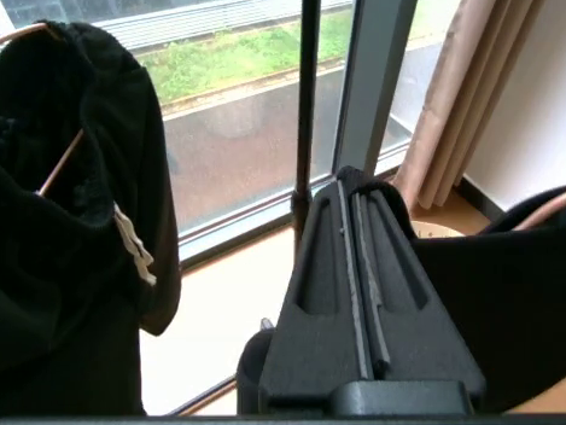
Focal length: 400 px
> What is the depth value of the point at (199, 349)? Answer in centimetres. A rough figure will do. Reply in plain English.
I'd say 127cm.
> Let me know the depth of the point at (275, 145). Answer in centimetres. A rough figure will do. Reply in plain English.
Maybe 132cm.
> When you look at this picture and think about how far things are from the camera, which would you say is nearer, the point at (76, 135) or the point at (520, 28)? Reply in plain English.
The point at (76, 135), I think.
> Tell me the distance from the camera to the point at (30, 327). Answer in centimetres. A rough figure will do. Reply in plain English.
Somewhere near 30cm.
> If you measured straight from the point at (520, 28) to the point at (465, 205) with a ruler, what would you get? Answer in centimetres. A rough figure will do. Reply in plain English.
It comes to 76cm.
